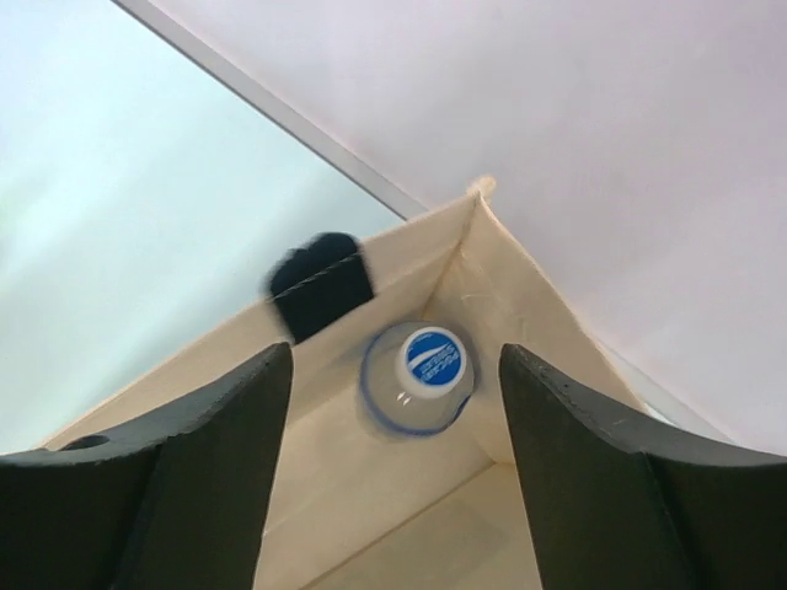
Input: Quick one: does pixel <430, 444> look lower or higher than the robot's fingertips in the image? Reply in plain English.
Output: In the image, pixel <430, 444> appears lower than the robot's fingertips.
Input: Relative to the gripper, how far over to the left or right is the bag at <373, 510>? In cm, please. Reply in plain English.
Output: 1.9 cm to the left to line up with the bag at <373, 510>.
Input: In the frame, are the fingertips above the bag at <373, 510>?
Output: Yes.
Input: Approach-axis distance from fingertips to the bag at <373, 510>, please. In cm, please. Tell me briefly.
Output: Around 2.8 cm to go.
